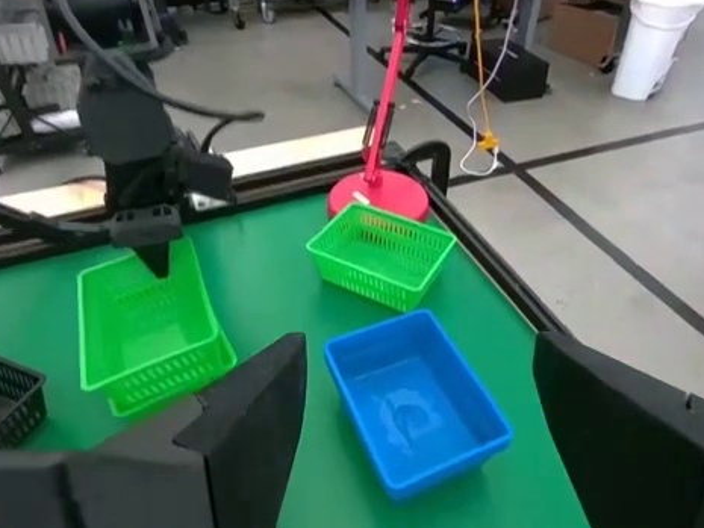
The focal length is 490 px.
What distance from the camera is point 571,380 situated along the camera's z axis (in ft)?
0.29

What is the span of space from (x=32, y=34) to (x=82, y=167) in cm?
61.1

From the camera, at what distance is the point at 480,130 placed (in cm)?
275.3

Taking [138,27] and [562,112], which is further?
[562,112]

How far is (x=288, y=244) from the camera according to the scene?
68.1cm

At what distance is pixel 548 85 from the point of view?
3.22m

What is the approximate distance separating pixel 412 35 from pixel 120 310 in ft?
11.53

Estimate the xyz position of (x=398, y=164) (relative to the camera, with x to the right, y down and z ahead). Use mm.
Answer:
(75, -158, 776)

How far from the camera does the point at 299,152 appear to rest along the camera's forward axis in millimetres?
858

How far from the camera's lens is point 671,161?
2464 mm

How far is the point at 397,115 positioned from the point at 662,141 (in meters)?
1.48

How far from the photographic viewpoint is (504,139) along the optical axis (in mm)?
2653

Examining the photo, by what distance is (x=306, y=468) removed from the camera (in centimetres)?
44.4

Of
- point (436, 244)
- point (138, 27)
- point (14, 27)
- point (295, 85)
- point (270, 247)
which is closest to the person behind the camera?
point (138, 27)

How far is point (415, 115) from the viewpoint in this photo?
9.500 ft

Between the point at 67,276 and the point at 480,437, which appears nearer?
the point at 480,437

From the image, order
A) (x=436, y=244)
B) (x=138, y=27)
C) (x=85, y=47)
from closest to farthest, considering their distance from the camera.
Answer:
(x=85, y=47) → (x=138, y=27) → (x=436, y=244)

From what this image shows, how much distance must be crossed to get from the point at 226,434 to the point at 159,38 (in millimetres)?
421

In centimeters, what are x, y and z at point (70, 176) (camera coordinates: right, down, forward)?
(-134.6, -42.0, 239.5)

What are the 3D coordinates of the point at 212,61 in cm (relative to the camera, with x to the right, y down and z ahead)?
(-100.6, -147.1, 359.8)

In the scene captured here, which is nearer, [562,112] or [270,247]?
[270,247]

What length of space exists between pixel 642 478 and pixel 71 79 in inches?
120.54
